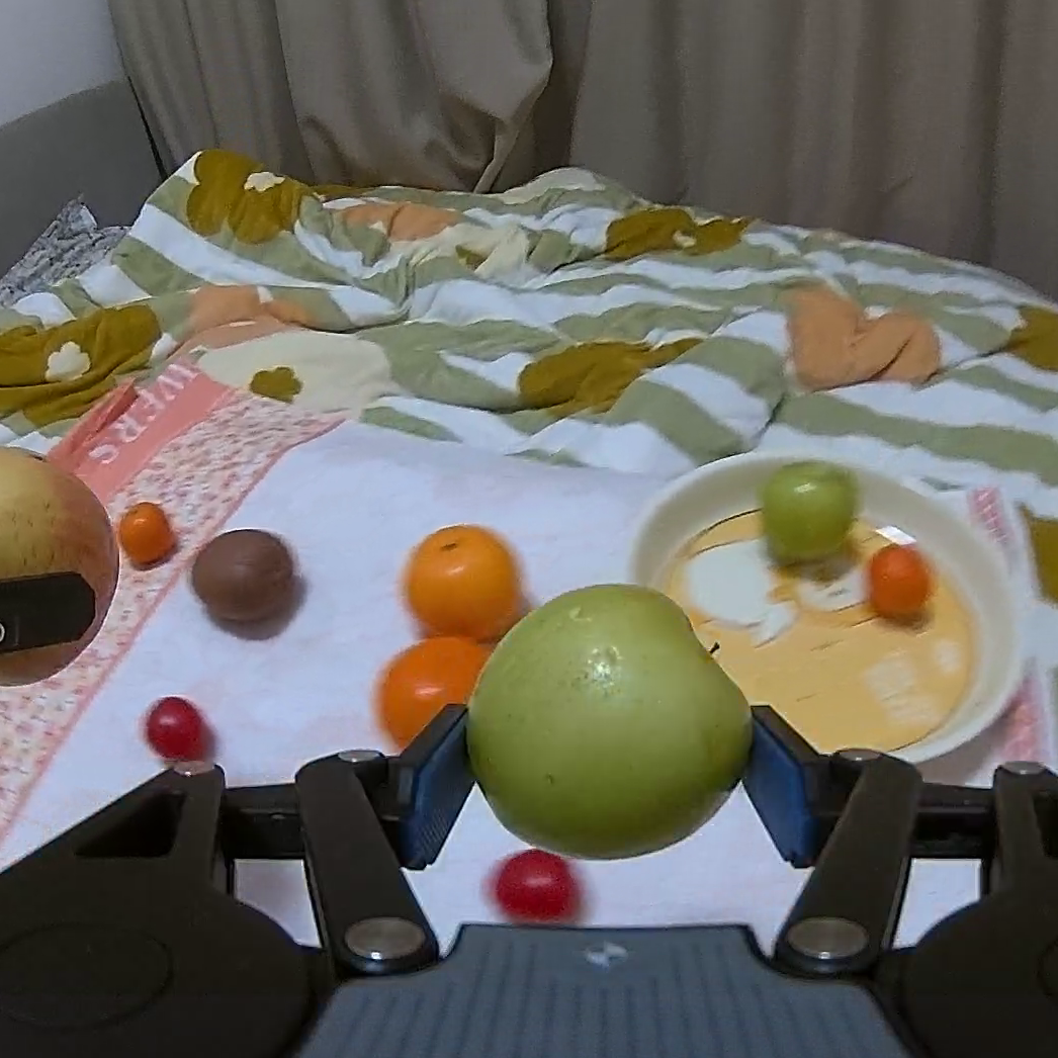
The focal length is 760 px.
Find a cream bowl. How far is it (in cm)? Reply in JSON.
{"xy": [675, 525], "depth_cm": 39.2}
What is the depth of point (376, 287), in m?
1.027
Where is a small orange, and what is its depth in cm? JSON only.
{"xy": [896, 578], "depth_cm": 34.8}
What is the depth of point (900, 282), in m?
1.087
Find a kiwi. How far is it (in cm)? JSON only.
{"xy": [245, 578], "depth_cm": 35.3}
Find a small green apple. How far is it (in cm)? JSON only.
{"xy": [806, 509], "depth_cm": 36.6}
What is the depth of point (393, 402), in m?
0.844
